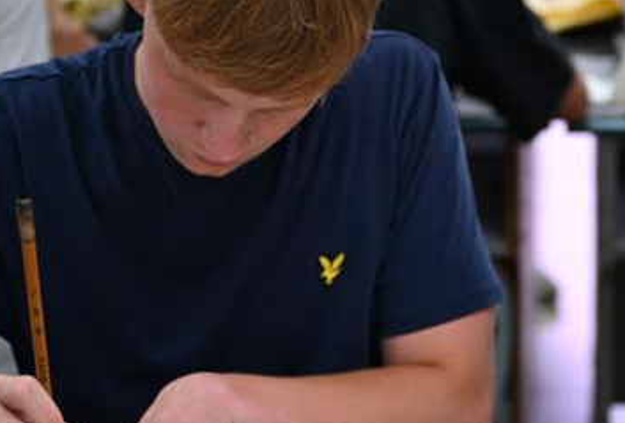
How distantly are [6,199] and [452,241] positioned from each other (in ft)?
1.35

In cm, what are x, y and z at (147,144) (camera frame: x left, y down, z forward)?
(15, -6, 145)

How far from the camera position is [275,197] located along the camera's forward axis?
148 centimetres

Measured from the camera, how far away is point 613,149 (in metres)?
2.77

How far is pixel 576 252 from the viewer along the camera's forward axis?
4.42 meters

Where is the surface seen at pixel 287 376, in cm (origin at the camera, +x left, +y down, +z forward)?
(2, 16, 154)

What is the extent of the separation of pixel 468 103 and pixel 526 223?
355mm

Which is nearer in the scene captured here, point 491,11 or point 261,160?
point 261,160

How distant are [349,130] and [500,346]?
1.05 m

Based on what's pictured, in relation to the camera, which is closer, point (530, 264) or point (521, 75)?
point (521, 75)

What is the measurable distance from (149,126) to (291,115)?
0.17 meters

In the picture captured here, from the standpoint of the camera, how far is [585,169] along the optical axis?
5137 millimetres

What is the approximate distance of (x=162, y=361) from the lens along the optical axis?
150 cm

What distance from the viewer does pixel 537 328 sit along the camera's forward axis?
3915mm

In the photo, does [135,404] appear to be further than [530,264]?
No

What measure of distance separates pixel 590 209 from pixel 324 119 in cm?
320

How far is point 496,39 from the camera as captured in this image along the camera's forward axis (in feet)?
8.44

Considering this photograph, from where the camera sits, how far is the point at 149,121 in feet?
4.76

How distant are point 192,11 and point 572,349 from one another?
2673mm

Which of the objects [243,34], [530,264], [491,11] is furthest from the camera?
[530,264]

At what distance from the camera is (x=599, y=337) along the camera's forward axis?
2.90 m

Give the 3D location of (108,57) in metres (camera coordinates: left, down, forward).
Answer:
(0.19, -0.14, 1.51)

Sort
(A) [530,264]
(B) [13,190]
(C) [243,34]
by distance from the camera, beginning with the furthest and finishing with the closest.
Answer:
(A) [530,264], (B) [13,190], (C) [243,34]
